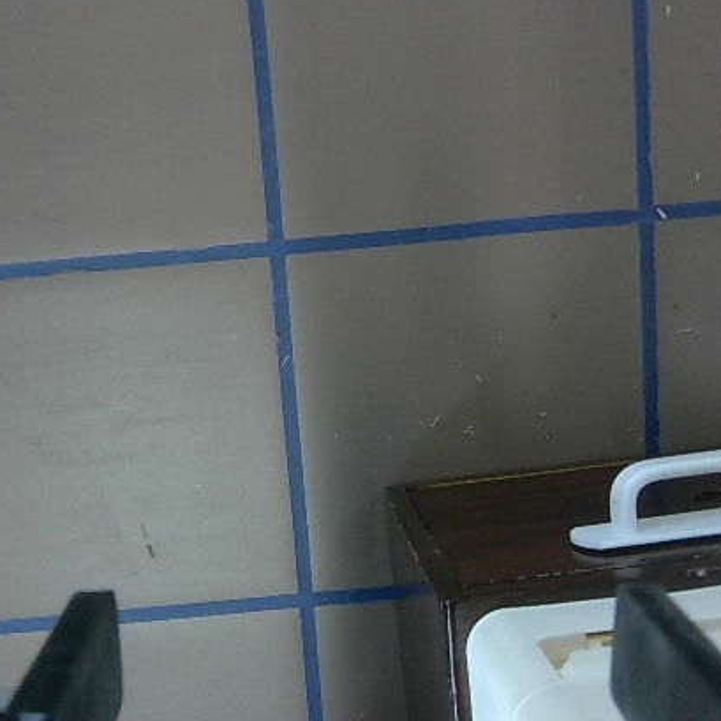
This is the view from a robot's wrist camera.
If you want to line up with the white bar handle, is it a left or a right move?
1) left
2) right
2

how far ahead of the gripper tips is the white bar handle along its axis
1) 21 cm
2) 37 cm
1

